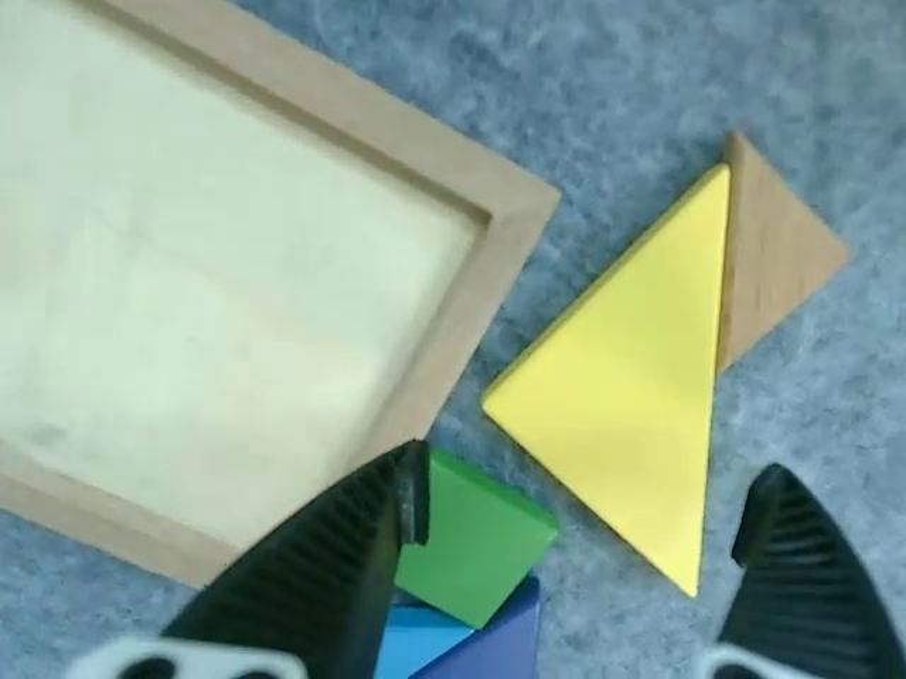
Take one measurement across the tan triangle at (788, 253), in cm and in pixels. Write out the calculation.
Actual size ~ 2.4 cm
Endpoints: (726, 251), (847, 255)
Size in pixels = sqrt((847 - 726)**2 + (255 - 251)**2) = 121 px
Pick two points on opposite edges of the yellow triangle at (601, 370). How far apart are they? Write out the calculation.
Actual size ~ 4.1 cm
Endpoints: (515, 363), (714, 380)
Size in pixels = sqrt((714 - 515)**2 + (380 - 363)**2) = 200 px
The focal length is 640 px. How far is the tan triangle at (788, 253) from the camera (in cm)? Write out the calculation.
Depth = focal length * actual size / size in pixels = 640 * 2.4 / 121 = 12.7 cm
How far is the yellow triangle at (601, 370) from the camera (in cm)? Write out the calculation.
Depth = focal length * actual size / size in pixels = 640 * 4.1 / 200 = 13.1 cm
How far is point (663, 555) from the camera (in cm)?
14.6
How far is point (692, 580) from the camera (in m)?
0.15
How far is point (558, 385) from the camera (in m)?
0.13
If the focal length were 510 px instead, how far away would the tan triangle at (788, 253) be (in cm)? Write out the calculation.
Depth = focal length * actual size / size in pixels = 510 * 2.4 / 121 = 10.1 cm
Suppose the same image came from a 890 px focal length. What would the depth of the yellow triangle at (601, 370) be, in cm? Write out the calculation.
Depth = focal length * actual size / size in pixels = 890 * 4.1 / 200 = 18.2 cm
